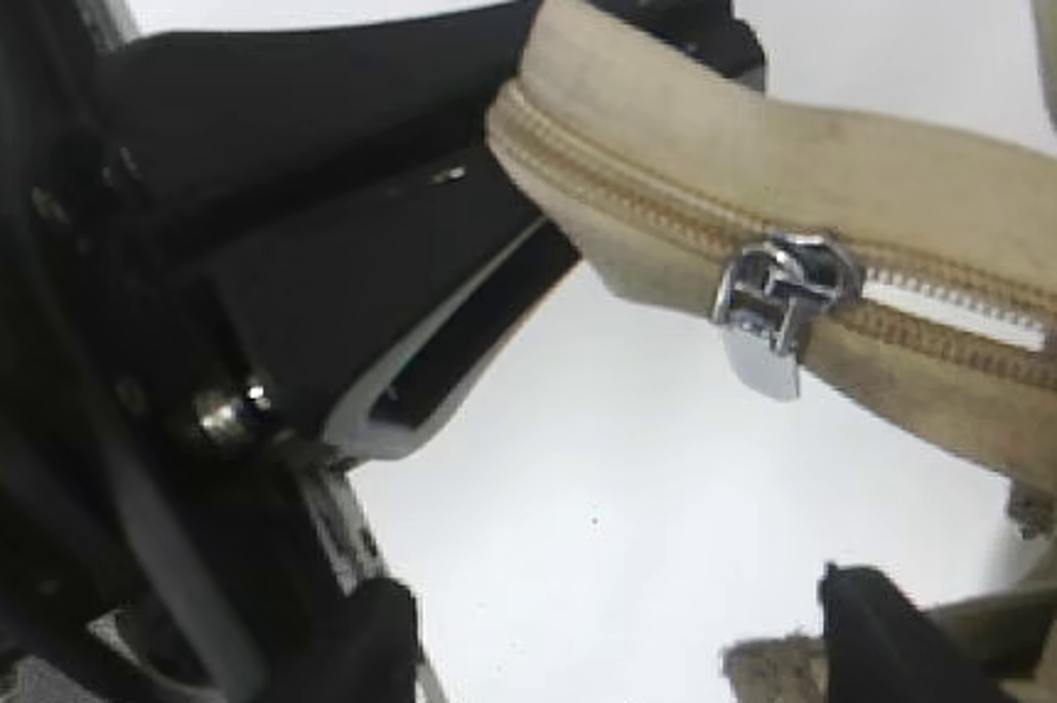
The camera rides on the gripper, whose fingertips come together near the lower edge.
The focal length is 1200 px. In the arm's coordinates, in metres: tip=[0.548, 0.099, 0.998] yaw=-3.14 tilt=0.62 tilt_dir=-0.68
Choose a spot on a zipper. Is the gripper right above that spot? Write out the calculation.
Zipper: pixel (920, 318)
Where the gripper would land: (1030, 468)
Gap right in the picture ≈ 0.025 m (as if seen from straight overhead; perspective puts the point's pixel left of the landing spot)
Gap up in the picture ≈ 0.035 m
Picture right, in the arm's axes = (cos(yaw), sin(yaw)) = (cos(-3.14), sin(-3.14)) = (-1.000, -0.002)
Picture up, in the arm's axes = (-sin(yaw), cos(yaw)) = (0.002, -1.000)
Move = gap right · picture right + gap up · picture up = 0.025 · (-1.000, -0.002) + 0.035 · (0.002, -1.000) = (-0.025, -0.035) m
New position = tip + move = (0.548, 0.099) + (-0.025, -0.035) = (0.523, 0.064) m
Length of the move = √((-0.025)² + (-0.035)²) = 0.043 m
Lined up (within 0.02 m)? 0.043 ≥ 0.02, so no
